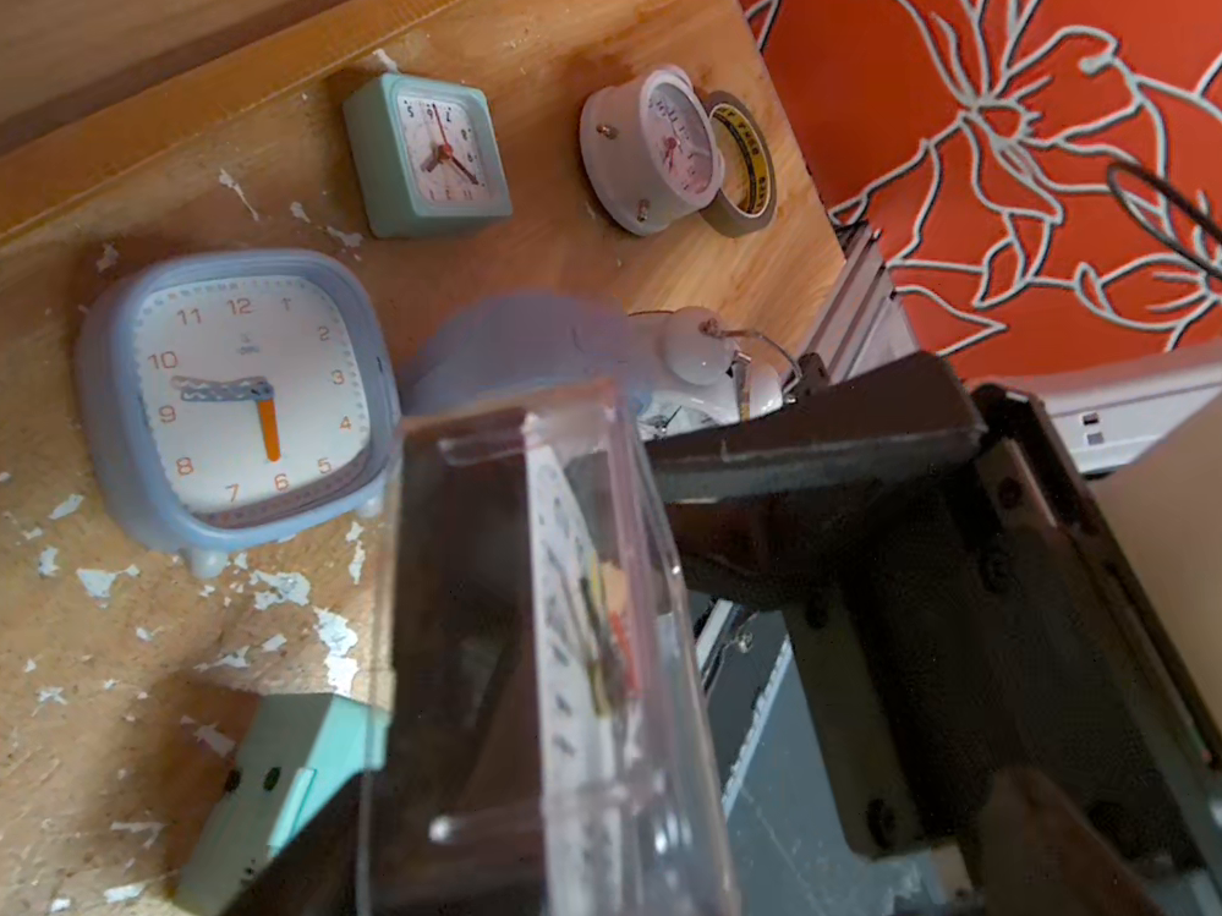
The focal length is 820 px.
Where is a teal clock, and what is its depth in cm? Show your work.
Location: (415, 124)
Edge pixels: (357, 169), (493, 136)
Span in the image = sqrt((493 - 357)^2 + (169 - 136)^2) = 140 px
True span: about 6.6 cm
Depth = focal length * true span / span in the image = 820 * 6.6 / 140 = 38.7 cm
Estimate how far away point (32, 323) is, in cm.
25.6
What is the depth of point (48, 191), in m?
0.246
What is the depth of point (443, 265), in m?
0.391
